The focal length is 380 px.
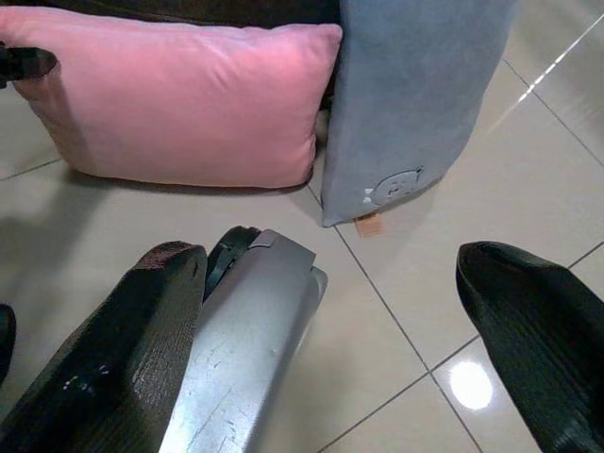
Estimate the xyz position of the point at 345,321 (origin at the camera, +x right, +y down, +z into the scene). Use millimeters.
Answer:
(66, 144, 561)

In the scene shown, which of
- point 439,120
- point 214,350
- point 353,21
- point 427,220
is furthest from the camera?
point 427,220

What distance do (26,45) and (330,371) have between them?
523 millimetres

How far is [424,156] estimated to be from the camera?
1.722 ft

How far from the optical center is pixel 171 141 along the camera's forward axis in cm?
47.4

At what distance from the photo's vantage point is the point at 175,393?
0.082 metres

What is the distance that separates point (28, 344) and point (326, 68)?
0.516 m

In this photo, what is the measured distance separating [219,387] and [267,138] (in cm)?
36.3

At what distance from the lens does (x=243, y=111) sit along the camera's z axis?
450 millimetres

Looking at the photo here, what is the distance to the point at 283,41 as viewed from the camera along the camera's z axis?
419 mm

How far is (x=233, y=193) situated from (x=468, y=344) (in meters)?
0.435

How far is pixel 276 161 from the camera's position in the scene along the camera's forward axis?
52.7 centimetres

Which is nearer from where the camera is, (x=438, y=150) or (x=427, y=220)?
(x=438, y=150)

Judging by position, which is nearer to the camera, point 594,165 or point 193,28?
point 193,28

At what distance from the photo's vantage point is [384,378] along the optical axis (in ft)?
1.792

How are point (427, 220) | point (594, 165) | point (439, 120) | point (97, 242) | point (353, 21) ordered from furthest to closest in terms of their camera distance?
point (594, 165) → point (427, 220) → point (97, 242) → point (439, 120) → point (353, 21)

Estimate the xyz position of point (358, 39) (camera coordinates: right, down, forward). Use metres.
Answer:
(0.061, -0.194, 0.404)

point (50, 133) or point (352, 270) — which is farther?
point (352, 270)

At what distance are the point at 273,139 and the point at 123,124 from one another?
0.585ft

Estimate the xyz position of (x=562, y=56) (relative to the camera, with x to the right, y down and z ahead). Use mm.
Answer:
(597, -380, 870)

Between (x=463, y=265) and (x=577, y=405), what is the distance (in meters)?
0.039

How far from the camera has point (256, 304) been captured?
0.213 m

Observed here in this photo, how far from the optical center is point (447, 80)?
43.2cm
